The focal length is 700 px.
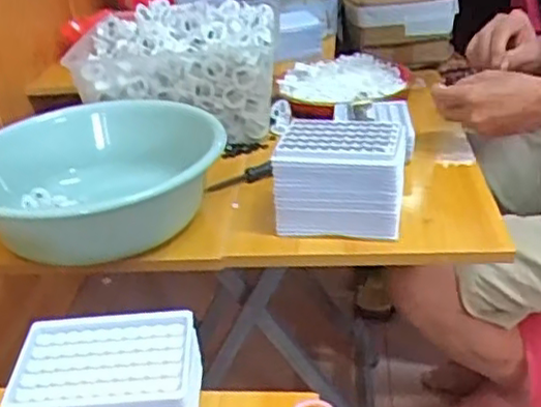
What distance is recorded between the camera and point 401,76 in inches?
41.31

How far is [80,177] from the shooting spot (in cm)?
82.3

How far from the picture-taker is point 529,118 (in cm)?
86.8

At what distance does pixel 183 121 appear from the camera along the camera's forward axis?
798 millimetres

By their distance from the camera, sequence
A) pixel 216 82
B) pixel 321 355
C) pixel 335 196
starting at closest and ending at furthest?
pixel 335 196 < pixel 216 82 < pixel 321 355

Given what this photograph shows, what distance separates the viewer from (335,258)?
2.396ft

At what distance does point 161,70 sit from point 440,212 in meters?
0.398

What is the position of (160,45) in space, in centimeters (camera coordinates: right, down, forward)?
(-14.0, -20.2, 89.9)

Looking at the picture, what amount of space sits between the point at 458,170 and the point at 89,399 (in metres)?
0.576

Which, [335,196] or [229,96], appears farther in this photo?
[229,96]

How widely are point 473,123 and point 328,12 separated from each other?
0.473m

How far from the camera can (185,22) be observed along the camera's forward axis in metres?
0.917

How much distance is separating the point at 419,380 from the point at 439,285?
53.6 cm

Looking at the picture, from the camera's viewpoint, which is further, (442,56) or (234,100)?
(442,56)

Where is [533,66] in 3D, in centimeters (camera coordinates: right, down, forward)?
(34.7, -18.0, 95.8)

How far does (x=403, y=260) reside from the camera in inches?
28.80

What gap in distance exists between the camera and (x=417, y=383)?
1.307 m

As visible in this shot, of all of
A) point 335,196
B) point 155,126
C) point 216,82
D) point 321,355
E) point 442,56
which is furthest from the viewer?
point 442,56

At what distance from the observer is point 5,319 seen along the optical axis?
4.029ft

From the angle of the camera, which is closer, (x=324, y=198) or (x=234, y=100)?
(x=324, y=198)

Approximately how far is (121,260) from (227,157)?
0.255 metres

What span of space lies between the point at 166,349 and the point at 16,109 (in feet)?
2.699

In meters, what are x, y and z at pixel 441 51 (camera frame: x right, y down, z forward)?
(0.355, -0.316, 1.498)
